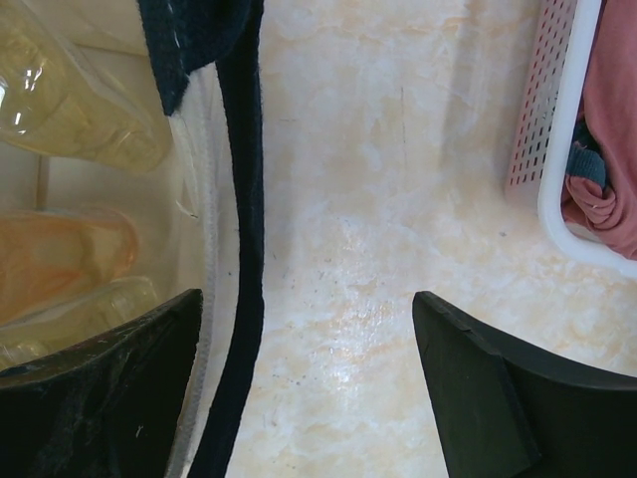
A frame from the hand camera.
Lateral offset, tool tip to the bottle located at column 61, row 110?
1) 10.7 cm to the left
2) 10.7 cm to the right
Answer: 1)
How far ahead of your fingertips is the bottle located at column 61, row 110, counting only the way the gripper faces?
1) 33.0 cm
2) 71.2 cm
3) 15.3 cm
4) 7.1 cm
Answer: 4)
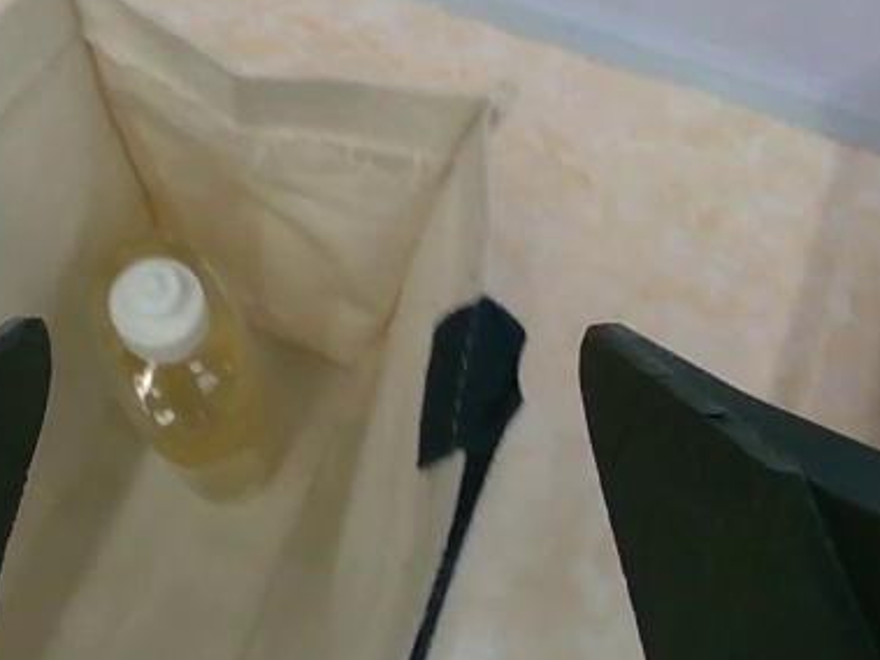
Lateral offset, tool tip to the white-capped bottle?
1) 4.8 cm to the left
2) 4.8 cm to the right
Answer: 1)
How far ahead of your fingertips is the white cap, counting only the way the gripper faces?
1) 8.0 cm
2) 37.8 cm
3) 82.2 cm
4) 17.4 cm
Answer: 1)
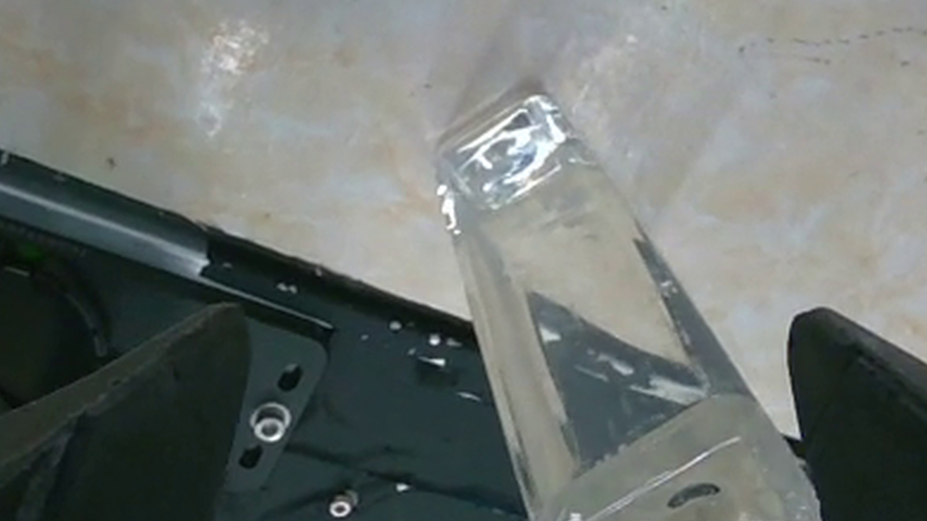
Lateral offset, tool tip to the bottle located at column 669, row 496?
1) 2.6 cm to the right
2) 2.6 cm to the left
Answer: 1)
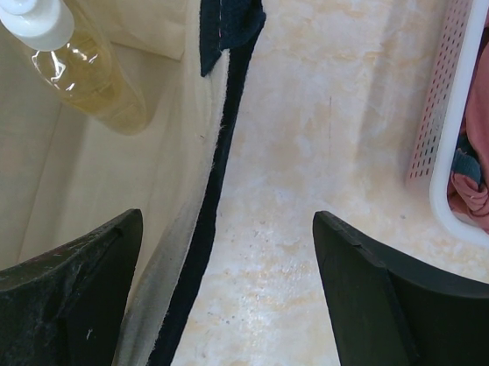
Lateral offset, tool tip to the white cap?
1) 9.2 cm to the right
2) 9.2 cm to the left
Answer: 2)
